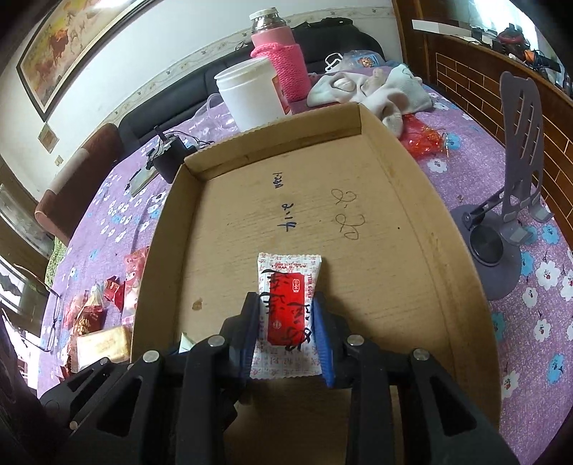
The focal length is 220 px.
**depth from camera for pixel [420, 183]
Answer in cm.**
11.8

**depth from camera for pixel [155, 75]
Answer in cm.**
104.6

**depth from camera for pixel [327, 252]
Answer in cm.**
14.8

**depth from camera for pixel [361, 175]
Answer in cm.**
17.7

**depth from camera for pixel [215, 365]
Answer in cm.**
6.7

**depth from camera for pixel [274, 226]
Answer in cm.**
17.5

